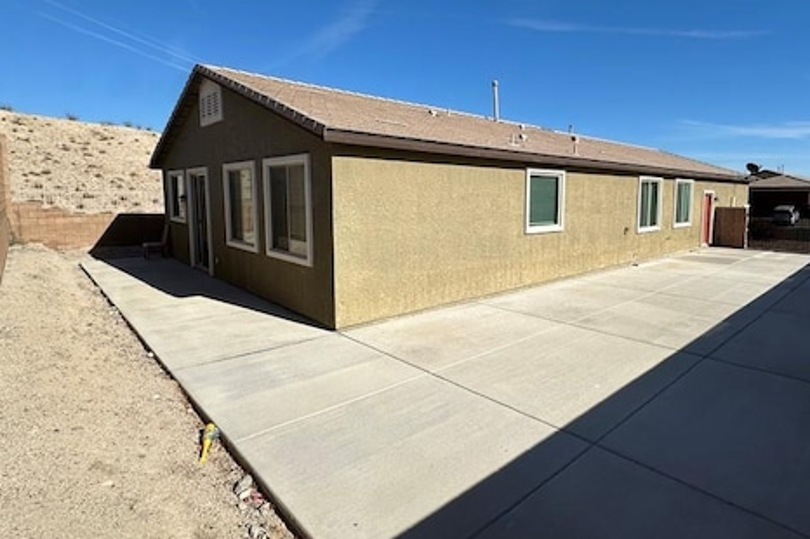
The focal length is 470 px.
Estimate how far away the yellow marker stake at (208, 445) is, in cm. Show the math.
Endpoints: (207, 423), (204, 463)
True size ≈ 32.2 cm
Size in the image = sqrt((207 - 204)^2 + (463 - 423)^2) = 40 px
Depth = focal length * true size / size in the image = 470 * 32.2 / 40 = 378.4 cm
